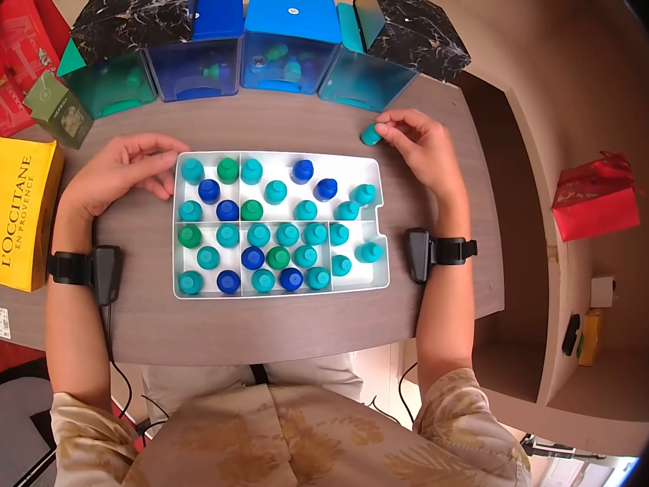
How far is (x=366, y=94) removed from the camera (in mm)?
391

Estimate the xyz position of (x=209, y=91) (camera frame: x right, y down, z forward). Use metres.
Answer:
(-0.158, -0.218, 0.310)

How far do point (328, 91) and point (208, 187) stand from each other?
0.244 meters

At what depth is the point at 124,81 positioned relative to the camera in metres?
0.261

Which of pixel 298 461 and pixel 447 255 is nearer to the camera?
pixel 298 461

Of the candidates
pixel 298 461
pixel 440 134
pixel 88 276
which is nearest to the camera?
pixel 88 276

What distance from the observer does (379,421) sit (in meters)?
0.274

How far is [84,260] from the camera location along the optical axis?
7.98 inches

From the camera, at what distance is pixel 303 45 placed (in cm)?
34.1

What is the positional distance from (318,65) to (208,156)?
21.8 centimetres

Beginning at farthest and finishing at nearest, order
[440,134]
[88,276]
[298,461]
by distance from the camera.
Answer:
1. [440,134]
2. [298,461]
3. [88,276]

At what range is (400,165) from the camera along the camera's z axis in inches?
15.79

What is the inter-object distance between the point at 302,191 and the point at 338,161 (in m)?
0.064

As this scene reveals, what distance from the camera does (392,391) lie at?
3.643 ft

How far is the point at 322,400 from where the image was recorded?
353 millimetres

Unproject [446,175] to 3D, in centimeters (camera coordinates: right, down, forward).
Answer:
(16.0, -8.6, 31.4)

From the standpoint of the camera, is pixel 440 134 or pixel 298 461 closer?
pixel 298 461

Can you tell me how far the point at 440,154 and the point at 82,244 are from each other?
449 millimetres

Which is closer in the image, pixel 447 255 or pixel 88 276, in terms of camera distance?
pixel 88 276

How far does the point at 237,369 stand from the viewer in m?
0.436

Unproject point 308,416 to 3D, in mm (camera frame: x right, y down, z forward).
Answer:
(-15, 243, 321)

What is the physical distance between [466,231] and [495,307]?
0.239m

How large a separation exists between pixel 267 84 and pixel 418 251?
1.063 ft
